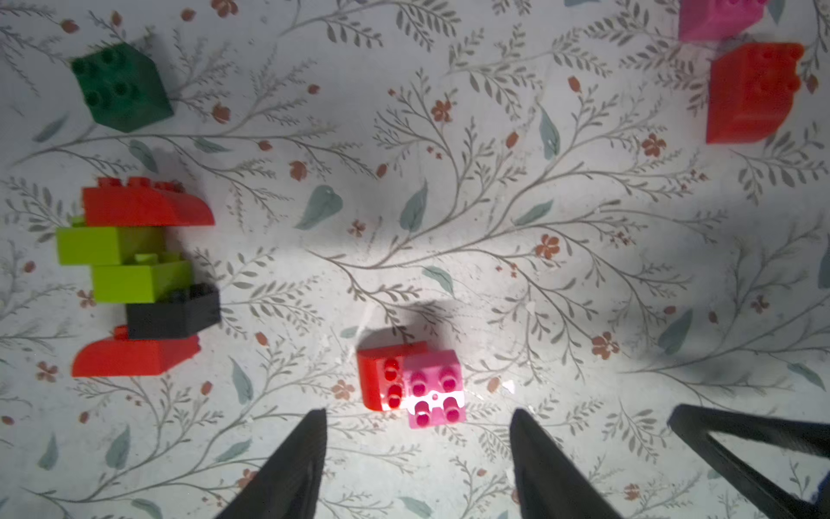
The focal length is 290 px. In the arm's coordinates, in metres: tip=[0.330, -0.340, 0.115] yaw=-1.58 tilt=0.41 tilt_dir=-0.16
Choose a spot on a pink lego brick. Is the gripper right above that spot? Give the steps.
Pink lego brick: pixel (433, 382)
Where the gripper would land: (404, 329)
Gap right in the picture ≈ 0.014 m
Gap up in the picture ≈ -0.016 m
Picture right, in the arm's axes = (cos(yaw), sin(yaw)) = (cos(-1.58), sin(-1.58)) = (-0.009, -1.000)
Picture up, in the arm's axes = (-sin(yaw), cos(yaw)) = (1.000, -0.009)
Move = gap right * picture right + gap up * picture up = 0.014 * (-0.009, -1.000) + (-0.016) * (1.000, -0.009) = (-0.016, -0.014) m
Goal = tip + move = (0.330, -0.340) + (-0.016, -0.014) = (0.314, -0.354) m
Length of the move = sqrt((-0.016)^2 + (-0.014)^2) = 0.021 m
Lined up (within 0.02 m)? 0.021 >= 0.02, so no
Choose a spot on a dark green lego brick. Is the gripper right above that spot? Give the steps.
Dark green lego brick: pixel (116, 74)
Where the gripper would land: (404, 329)
Gap right in the picture ≈ -0.157 m
Gap up in the picture ≈ 0.142 m
Picture right, in the arm's axes = (cos(yaw), sin(yaw)) = (cos(-1.58), sin(-1.58)) = (-0.009, -1.000)
Picture up, in the arm's axes = (-sin(yaw), cos(yaw)) = (1.000, -0.009)
Move = gap right * picture right + gap up * picture up = -0.157 * (-0.009, -1.000) + 0.142 * (1.000, -0.009) = (0.143, 0.156) m
Goal = tip + move = (0.330, -0.340) + (0.143, 0.156) = (0.473, -0.184) m
Length of the move = sqrt(0.143^2 + 0.156^2) = 0.212 m
Lined up (within 0.02 m)? 0.212 >= 0.02, so no
